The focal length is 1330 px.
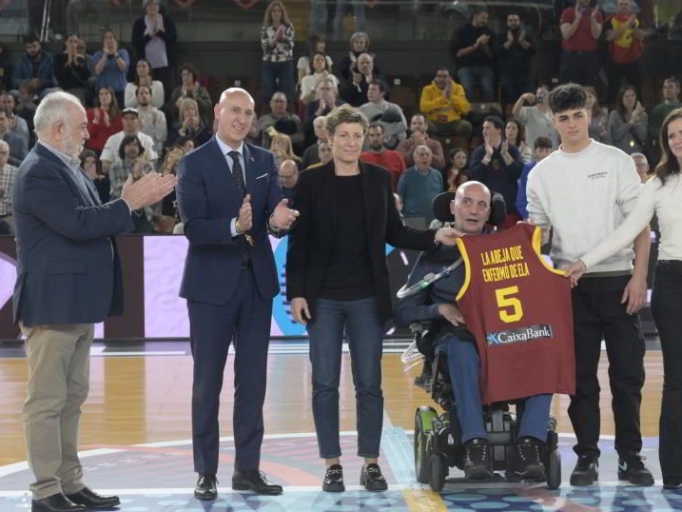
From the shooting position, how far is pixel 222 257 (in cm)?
646

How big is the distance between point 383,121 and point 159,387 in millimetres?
6351

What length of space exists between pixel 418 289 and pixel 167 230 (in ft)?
24.3

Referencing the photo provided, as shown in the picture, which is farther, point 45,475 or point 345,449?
point 345,449

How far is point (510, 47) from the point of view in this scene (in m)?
17.0

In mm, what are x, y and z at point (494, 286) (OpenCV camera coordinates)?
(740, 149, 6399)

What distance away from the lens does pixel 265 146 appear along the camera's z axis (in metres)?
15.1

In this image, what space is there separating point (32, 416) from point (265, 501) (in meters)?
1.16

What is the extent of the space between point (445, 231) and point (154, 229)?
7508mm

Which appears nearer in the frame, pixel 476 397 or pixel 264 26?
pixel 476 397

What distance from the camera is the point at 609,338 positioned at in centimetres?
667

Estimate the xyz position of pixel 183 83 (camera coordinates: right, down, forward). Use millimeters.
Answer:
(-1963, -2147, 16584)

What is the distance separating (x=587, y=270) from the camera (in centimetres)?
662

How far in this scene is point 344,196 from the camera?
658 centimetres

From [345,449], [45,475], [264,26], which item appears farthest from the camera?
[264,26]

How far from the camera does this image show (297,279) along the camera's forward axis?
6.56 meters

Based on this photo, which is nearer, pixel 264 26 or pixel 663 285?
pixel 663 285

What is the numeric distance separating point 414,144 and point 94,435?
24.8 feet

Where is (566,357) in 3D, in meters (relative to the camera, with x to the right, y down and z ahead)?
(1.09, 0.49, 6.39)

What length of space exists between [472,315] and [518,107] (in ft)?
32.4

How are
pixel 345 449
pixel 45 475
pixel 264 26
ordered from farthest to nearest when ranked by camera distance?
pixel 264 26 > pixel 345 449 > pixel 45 475

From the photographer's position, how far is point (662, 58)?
16.9m

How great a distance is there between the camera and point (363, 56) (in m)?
16.1
